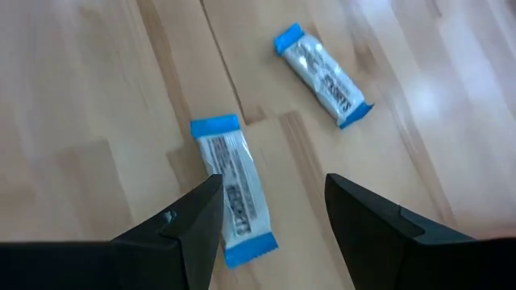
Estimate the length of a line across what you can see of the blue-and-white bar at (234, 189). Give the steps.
Physical size ≈ 9.3 cm
Edge pixels: (215, 116), (253, 258)
Size in the image = √((253 − 215)² + (258 − 116)²) = 147 px
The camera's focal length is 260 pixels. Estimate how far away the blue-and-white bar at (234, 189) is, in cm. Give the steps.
Depth = focal length × physical size ÷ size in the image = 260 × 9.3 ÷ 147 = 16.4 cm
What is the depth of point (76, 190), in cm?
15.3
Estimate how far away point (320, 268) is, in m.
0.18
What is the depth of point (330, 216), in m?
0.10
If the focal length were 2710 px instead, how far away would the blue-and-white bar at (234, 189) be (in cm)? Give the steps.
Depth = focal length × physical size ÷ size in the image = 2710 × 9.3 ÷ 147 = 171.4 cm
